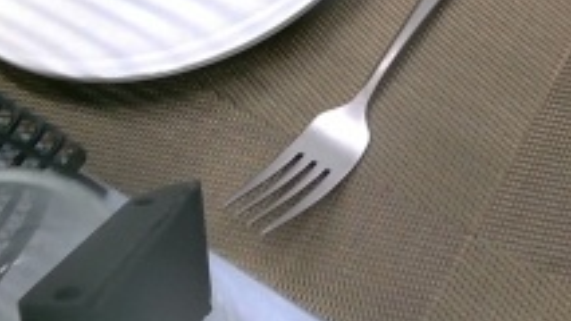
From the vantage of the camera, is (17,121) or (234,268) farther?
(234,268)

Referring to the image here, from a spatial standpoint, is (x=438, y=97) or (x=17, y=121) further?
(x=438, y=97)

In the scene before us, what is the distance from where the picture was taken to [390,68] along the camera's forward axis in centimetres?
21.8

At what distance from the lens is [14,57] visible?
0.233 m

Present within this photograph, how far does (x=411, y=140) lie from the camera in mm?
206

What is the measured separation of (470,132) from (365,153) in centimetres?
3.8

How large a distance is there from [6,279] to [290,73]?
0.400 ft

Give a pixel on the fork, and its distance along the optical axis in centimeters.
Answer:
[395,57], 21.9 centimeters

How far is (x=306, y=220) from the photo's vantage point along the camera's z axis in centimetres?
20.3

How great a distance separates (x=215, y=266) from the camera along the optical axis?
0.672 ft

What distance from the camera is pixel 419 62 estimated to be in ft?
0.713

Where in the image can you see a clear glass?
(6, 298)

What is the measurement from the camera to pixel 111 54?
0.232 meters

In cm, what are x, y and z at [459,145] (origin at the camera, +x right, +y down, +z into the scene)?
(6.2, -0.5, 20.1)

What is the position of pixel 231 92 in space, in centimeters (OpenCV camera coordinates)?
(-1.9, -2.6, 22.7)

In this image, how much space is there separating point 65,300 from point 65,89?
18.7 cm

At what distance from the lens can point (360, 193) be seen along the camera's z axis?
0.203 metres
